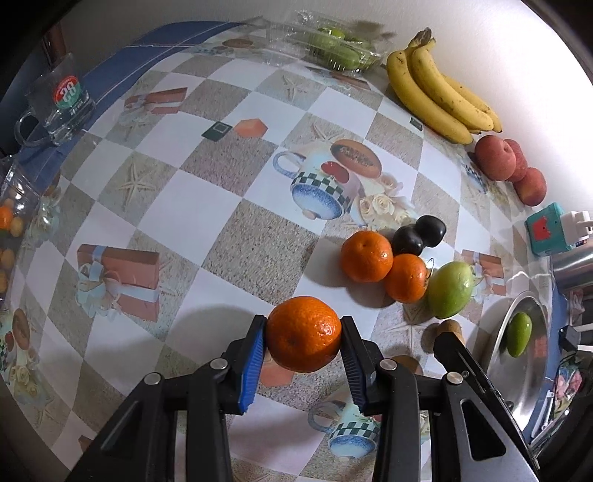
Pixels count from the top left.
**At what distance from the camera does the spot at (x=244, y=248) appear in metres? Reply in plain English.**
The spot at (x=244, y=248) is at a depth of 0.156 meters.

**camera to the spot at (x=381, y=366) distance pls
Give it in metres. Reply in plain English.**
From the lens, the spot at (x=381, y=366) is about 0.073 meters away.

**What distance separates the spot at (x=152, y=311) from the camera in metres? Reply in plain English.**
The spot at (x=152, y=311) is at a depth of 0.133 meters.

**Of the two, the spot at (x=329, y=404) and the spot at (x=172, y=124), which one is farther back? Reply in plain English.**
Comparing the spot at (x=329, y=404) with the spot at (x=172, y=124), the object at greater depth is the spot at (x=172, y=124).

